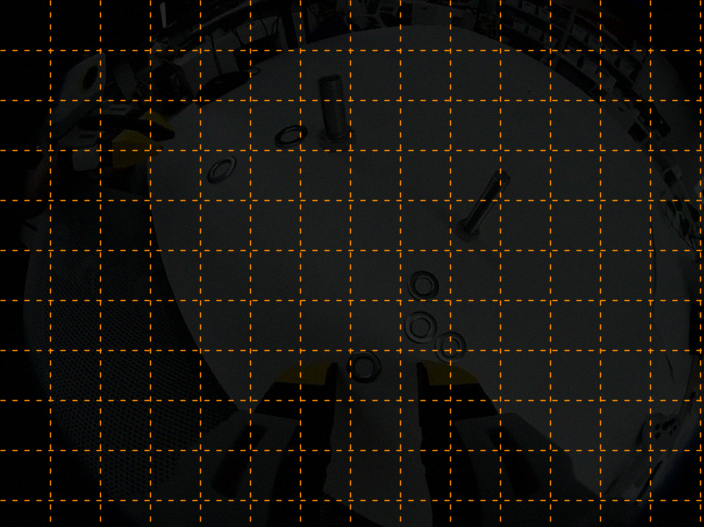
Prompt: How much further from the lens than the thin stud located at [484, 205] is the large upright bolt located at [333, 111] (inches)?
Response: 1.4 inches

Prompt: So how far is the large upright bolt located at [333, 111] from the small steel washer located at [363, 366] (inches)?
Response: 7.3 inches

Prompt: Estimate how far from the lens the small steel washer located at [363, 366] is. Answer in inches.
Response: 4.9 inches

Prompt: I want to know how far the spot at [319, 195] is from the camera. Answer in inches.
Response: 6.7 inches

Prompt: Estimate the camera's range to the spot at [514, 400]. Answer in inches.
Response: 4.3 inches

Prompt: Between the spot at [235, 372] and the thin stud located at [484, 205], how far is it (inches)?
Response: 7.4 inches

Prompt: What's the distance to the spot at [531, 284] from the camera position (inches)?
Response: 5.4 inches

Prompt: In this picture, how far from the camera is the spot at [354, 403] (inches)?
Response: 4.5 inches

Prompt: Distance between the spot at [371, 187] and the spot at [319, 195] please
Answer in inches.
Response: 1.6 inches

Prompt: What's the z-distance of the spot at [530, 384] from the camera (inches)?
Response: 4.4 inches

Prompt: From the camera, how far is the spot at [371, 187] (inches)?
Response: 6.7 inches

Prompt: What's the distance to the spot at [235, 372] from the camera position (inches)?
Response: 4.8 inches

